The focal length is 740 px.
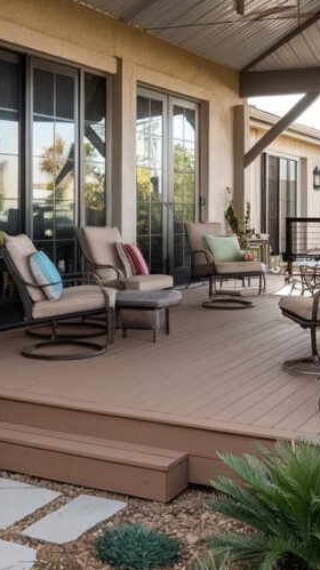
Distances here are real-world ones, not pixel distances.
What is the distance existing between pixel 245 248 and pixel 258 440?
6.60 metres

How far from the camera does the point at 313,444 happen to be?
316cm

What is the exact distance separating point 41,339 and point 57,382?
58.2 inches

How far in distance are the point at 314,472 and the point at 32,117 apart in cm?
454

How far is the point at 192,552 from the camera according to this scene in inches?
115

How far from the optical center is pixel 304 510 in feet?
8.34

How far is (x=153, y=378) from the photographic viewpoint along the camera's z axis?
4.44 m

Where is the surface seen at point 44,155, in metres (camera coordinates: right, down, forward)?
(-1.02, -1.14, 6.44)

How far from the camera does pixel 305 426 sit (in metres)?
3.48

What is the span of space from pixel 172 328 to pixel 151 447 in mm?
2759

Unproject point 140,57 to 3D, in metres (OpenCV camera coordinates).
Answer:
(-0.22, -2.45, 7.74)

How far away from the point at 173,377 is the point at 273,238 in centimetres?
1018

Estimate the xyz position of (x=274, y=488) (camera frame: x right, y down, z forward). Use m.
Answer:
(0.39, 0.68, 2.60)

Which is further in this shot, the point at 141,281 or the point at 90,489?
the point at 141,281

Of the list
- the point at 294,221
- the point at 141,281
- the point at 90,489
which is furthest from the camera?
the point at 294,221

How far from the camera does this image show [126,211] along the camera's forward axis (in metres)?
7.58

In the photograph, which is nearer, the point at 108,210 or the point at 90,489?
the point at 90,489

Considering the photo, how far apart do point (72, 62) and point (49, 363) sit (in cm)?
316

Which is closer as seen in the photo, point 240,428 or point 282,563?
point 282,563

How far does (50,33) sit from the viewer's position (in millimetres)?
6315

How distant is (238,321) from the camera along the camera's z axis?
6811mm

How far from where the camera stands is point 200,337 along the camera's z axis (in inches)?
233

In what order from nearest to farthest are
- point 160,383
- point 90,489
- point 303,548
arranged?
point 303,548 → point 90,489 → point 160,383
